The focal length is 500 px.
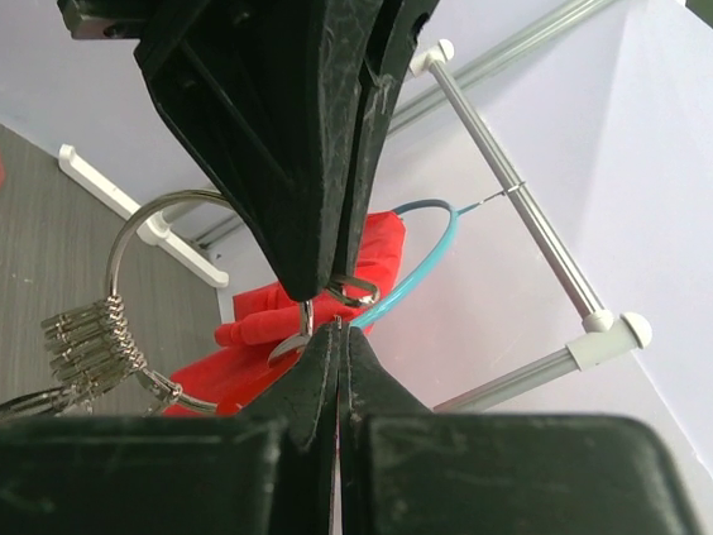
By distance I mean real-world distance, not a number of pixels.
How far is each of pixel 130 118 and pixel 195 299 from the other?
31.7cm

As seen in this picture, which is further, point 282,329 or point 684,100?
point 684,100

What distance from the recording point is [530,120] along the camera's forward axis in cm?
84.1

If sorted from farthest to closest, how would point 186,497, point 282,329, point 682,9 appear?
point 682,9, point 282,329, point 186,497

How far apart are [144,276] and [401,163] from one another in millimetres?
483

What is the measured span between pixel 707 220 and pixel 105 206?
2.847ft

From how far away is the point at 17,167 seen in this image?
0.648m

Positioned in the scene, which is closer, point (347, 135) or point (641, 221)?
point (347, 135)

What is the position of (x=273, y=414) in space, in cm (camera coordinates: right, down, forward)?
(-1.4, 2.4, 8.1)

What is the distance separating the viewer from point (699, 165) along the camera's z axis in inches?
27.19

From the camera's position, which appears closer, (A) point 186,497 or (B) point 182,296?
(A) point 186,497

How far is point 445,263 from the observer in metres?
0.797

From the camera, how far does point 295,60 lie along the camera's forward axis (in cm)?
11.8

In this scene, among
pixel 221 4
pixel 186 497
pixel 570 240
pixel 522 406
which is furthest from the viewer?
pixel 570 240

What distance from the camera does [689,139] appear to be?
0.712 m

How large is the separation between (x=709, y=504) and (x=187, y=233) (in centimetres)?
93.6

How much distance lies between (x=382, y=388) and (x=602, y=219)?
721 millimetres

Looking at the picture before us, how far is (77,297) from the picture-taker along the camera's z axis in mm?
632

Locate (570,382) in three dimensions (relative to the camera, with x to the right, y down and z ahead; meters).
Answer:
(0.279, 0.150, 0.646)

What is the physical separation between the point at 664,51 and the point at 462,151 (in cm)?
34.0

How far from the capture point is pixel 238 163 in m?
0.147

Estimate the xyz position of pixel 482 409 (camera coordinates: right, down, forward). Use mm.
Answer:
(108, 122, 427)

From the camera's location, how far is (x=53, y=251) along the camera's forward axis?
636mm
